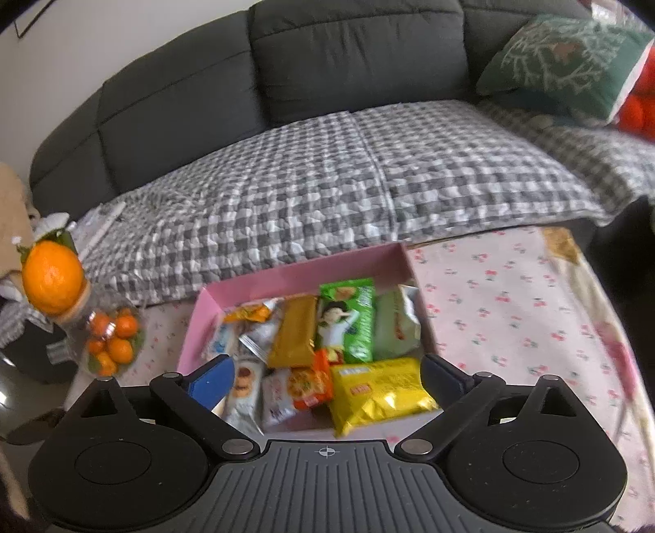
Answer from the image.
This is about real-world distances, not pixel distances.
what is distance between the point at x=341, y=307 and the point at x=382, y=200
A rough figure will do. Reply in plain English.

The 3D distance between the point at x=341, y=307 and the point at x=382, y=200 comes to 0.16 meters.

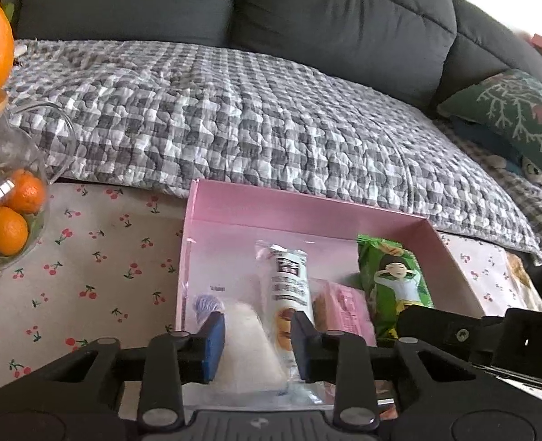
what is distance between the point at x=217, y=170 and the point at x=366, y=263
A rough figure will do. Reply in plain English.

The 3D distance between the point at x=217, y=170 and the point at x=366, y=263 comes to 0.16 meters.

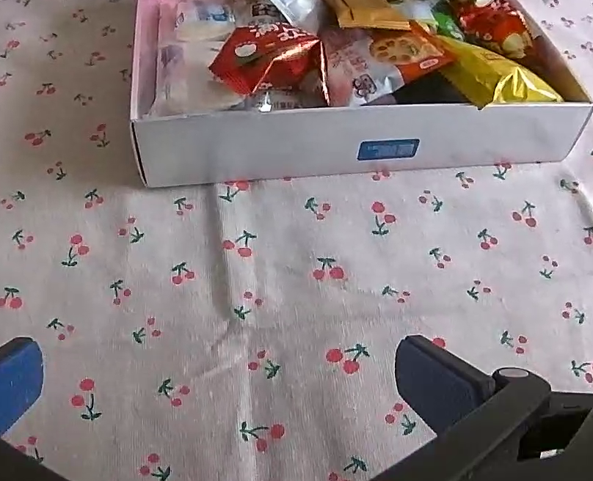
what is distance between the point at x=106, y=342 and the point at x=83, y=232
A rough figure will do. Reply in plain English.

The 3D distance between the point at x=106, y=342 and the point at x=83, y=232 comes to 0.06 meters.

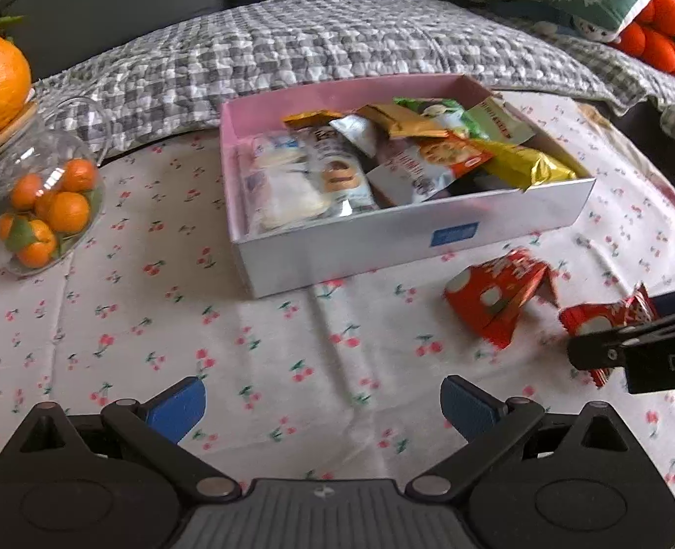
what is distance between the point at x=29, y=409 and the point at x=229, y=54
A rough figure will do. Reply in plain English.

The 3D distance between the point at x=29, y=409 and the point at x=229, y=54 comes to 0.37 meters.

